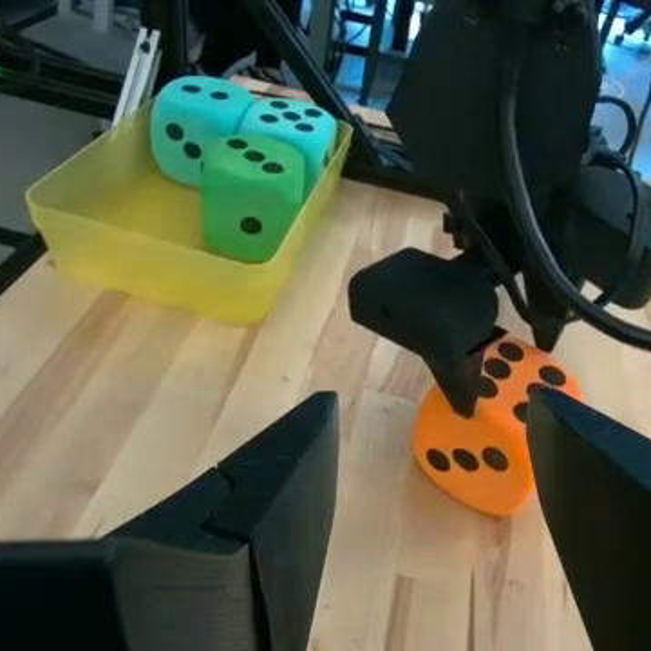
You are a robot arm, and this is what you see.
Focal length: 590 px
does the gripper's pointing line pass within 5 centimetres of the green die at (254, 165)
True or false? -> false
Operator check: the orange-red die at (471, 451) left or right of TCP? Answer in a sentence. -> With the gripper as reference, the orange-red die at (471, 451) sits to the right.
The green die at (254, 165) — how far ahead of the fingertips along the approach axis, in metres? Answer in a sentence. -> The gripper's remaining advance to be level with the green die at (254, 165) is 0.372 metres.
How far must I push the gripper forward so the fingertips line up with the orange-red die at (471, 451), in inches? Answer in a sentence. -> The approach-axis offset between the TCP and the orange-red die at (471, 451) is 7.4 inches.
